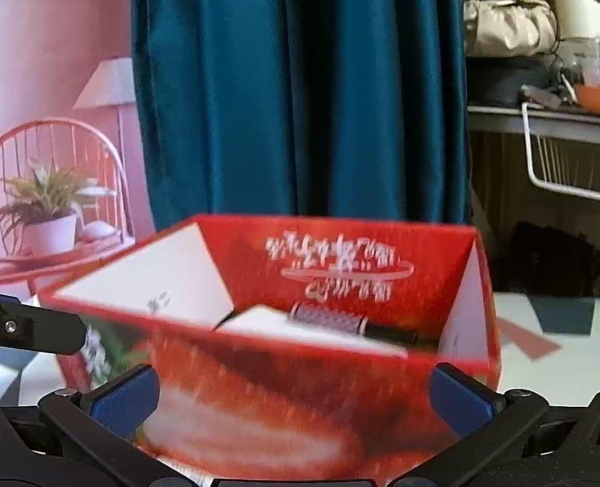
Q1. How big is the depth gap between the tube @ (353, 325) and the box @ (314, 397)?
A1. Around 0.199 m

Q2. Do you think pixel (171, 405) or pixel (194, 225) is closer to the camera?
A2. Pixel (171, 405)

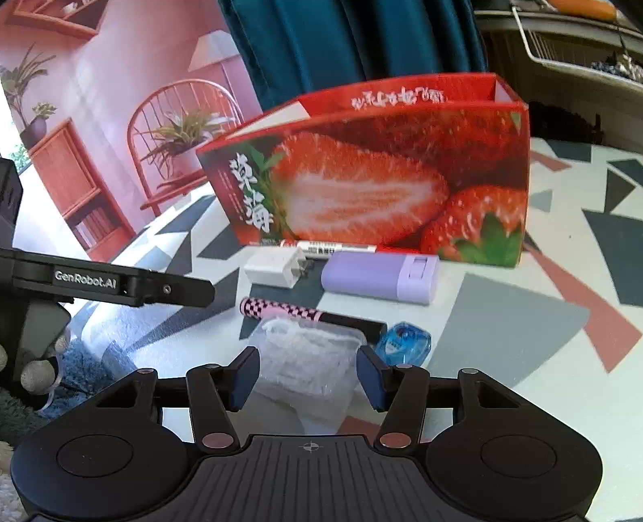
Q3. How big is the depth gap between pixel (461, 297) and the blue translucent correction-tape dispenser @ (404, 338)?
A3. Around 0.029 m

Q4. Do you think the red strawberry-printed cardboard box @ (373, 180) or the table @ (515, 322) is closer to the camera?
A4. The table

